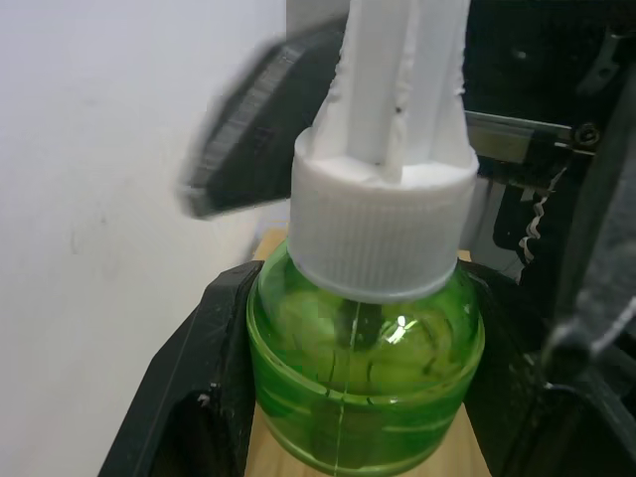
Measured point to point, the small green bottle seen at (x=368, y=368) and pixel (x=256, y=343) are 1.9 cm apart.
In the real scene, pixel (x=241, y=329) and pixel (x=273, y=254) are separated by 1.4 cm, point to point.
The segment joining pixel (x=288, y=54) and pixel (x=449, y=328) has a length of 5.1 cm.
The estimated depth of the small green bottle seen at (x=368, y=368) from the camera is 6.2 cm.
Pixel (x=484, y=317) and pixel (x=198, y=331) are 5.0 cm apart.
